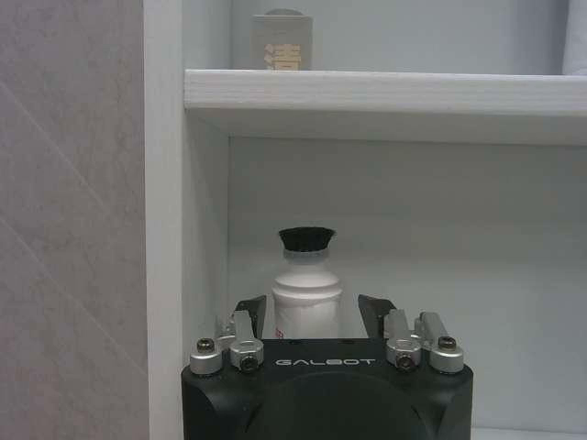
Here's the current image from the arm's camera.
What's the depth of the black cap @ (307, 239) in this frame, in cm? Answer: Around 19.6 centimeters
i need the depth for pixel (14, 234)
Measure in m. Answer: Around 0.278 meters
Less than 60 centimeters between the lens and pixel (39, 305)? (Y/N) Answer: Y
